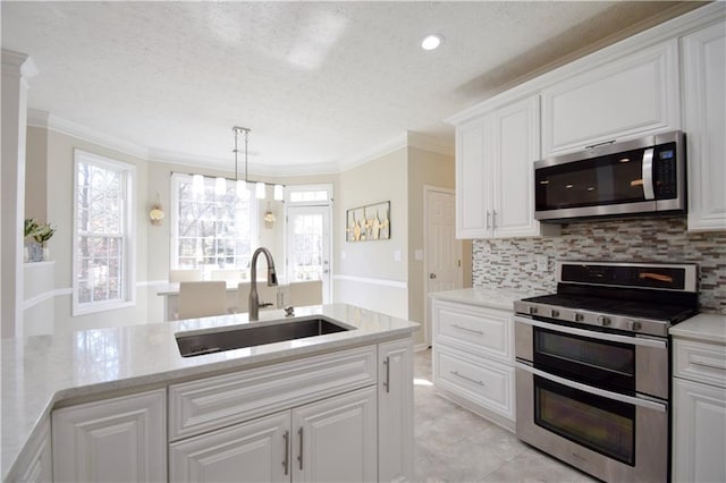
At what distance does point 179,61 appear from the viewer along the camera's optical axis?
249cm

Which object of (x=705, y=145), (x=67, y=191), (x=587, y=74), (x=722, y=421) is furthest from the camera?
(x=67, y=191)

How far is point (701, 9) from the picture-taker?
166 centimetres

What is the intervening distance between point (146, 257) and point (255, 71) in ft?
11.1

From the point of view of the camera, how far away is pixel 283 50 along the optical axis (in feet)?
7.71

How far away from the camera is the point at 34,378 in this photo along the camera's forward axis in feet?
3.42

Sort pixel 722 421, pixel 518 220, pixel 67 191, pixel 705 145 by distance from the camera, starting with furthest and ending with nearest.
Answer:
pixel 67 191
pixel 518 220
pixel 705 145
pixel 722 421

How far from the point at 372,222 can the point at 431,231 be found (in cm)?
86

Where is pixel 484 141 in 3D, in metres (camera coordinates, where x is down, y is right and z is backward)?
(-0.83, 1.01, -2.78)

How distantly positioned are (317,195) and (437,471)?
4465 millimetres

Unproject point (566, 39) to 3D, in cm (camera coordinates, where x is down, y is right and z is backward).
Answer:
(-138, 139, -228)

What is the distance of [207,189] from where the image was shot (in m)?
5.26

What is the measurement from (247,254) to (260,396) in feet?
14.9

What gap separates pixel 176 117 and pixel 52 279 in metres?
2.15

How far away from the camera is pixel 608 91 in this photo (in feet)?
6.70

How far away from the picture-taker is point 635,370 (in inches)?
65.2

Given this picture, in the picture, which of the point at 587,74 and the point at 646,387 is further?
the point at 587,74

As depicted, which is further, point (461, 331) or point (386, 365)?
point (461, 331)

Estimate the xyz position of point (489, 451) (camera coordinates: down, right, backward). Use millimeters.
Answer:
(1327, 798, -2107)

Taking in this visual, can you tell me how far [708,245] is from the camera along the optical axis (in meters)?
1.88

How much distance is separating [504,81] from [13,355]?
3.47 m

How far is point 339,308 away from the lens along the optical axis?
2.09 m

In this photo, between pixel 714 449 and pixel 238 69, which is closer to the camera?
pixel 714 449
